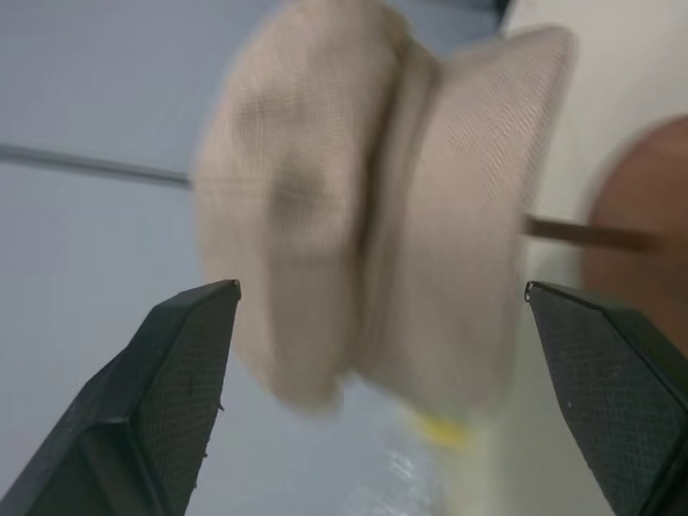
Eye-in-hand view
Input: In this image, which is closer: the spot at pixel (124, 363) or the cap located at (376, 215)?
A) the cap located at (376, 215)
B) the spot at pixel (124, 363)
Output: B
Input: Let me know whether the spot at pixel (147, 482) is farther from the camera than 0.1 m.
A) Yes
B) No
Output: B
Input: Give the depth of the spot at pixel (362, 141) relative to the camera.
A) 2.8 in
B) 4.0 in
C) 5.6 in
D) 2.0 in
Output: C
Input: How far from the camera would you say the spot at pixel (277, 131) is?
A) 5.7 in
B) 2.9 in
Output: A
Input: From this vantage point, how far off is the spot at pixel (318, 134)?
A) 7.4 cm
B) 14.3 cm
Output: B
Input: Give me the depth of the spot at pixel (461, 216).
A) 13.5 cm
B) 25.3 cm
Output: A
